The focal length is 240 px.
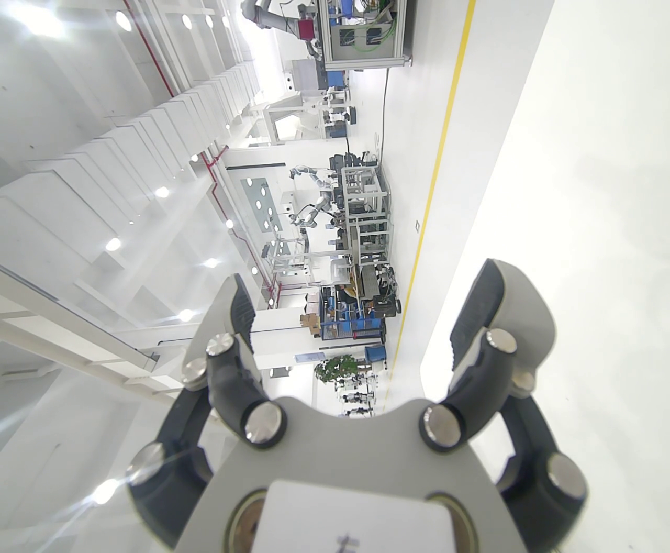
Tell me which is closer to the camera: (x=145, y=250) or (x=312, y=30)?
(x=312, y=30)

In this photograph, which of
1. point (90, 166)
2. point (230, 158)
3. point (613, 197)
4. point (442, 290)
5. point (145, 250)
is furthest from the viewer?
point (230, 158)

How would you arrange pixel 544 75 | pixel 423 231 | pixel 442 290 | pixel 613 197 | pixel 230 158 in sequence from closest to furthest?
pixel 613 197 < pixel 544 75 < pixel 442 290 < pixel 423 231 < pixel 230 158

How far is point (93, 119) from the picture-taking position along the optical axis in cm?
359.5

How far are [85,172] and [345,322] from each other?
4670 millimetres

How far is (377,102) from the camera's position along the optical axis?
3.934m

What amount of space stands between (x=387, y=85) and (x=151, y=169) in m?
3.912

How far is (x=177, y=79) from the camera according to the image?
4.599 m

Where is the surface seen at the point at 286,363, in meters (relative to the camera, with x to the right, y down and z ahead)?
(-1.634, 2.487, 5.527)

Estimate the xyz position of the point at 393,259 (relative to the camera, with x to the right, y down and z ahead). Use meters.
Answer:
(0.690, 0.013, 4.234)

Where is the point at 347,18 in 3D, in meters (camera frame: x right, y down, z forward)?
(-0.074, -2.436, 2.358)

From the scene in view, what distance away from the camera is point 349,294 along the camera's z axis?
4.851 metres

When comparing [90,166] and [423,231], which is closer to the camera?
[423,231]

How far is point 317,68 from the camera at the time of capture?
17.298 ft

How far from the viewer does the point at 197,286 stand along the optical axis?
218.41 inches

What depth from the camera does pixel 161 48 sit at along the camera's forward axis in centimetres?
423.1

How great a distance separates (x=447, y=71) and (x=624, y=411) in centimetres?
227.2

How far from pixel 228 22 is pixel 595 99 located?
784.6 centimetres

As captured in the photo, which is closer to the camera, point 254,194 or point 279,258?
point 279,258

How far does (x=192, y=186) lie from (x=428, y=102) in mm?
5266

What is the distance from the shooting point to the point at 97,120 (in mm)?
3629

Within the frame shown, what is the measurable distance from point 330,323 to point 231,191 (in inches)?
174.45

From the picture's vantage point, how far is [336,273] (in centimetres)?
474.2
